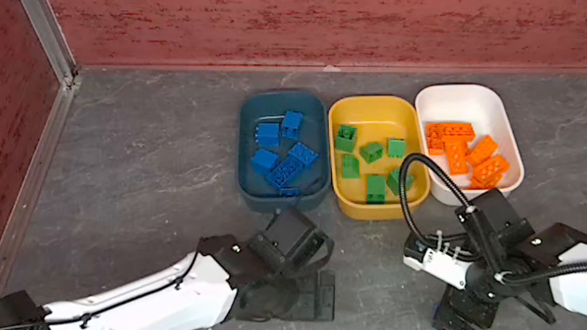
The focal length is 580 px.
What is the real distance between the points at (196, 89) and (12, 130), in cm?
35.2
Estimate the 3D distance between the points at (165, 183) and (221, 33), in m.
0.336
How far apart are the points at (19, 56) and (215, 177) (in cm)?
43.8
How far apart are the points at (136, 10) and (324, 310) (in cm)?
71.7
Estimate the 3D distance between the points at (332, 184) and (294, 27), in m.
0.368
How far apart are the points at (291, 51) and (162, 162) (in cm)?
35.8
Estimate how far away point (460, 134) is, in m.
1.090
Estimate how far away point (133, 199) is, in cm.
104.2
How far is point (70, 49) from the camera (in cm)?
124.7
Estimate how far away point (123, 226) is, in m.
1.013
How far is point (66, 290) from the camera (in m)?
0.935
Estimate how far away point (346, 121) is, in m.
1.128
